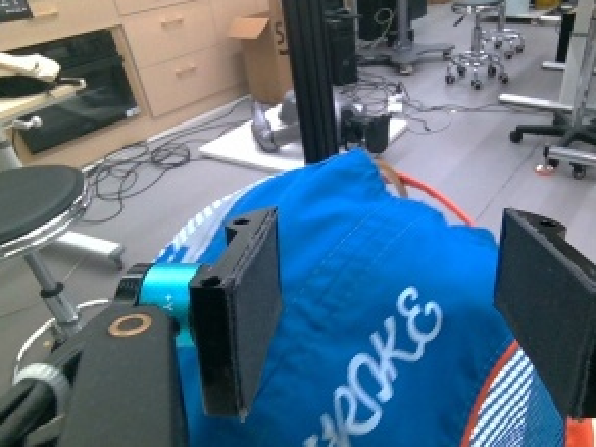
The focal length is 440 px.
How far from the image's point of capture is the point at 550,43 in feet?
10.606

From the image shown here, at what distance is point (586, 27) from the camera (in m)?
1.934

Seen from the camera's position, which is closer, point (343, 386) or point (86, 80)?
point (343, 386)

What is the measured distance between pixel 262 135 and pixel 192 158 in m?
0.400

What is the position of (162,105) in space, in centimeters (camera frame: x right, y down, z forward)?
(-78.4, -69.3, 268.7)

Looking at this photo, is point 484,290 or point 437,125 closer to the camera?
point 484,290

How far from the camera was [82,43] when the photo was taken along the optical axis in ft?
7.523

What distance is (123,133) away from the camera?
255.1 cm

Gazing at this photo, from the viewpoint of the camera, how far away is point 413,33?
3.406 m

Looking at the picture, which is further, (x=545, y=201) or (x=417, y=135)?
(x=417, y=135)

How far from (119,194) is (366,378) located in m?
2.179

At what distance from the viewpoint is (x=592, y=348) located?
6.3cm

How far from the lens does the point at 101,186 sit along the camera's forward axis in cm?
221.6

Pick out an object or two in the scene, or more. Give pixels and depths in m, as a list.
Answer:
- blue cap (374,284): 0.106 m

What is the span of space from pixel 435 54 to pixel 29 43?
253.8 cm

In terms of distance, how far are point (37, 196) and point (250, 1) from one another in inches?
97.00

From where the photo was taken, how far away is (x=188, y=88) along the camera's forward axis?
2.781 metres

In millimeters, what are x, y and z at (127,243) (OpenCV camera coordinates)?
(-643, 78, 1770)
